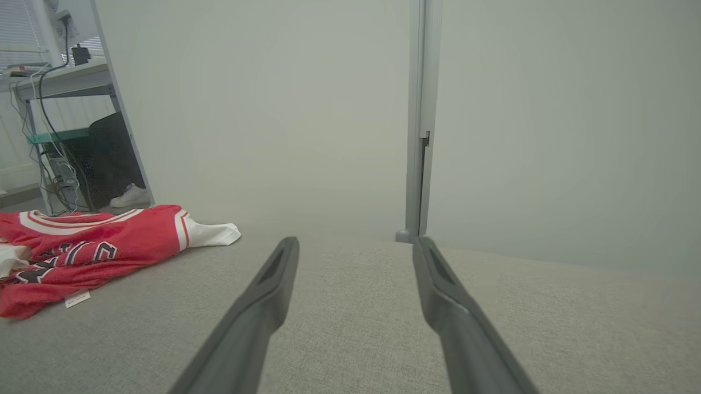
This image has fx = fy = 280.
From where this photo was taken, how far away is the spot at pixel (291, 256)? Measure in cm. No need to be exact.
9 centimeters from the camera.

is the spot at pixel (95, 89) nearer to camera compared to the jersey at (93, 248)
nope

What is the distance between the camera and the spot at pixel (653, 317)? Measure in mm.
260 millimeters, roughly.

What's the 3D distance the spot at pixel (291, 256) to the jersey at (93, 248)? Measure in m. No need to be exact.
I get 0.39 meters.

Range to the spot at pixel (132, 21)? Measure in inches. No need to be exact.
It's 34 inches away.

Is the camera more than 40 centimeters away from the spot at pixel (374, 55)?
yep

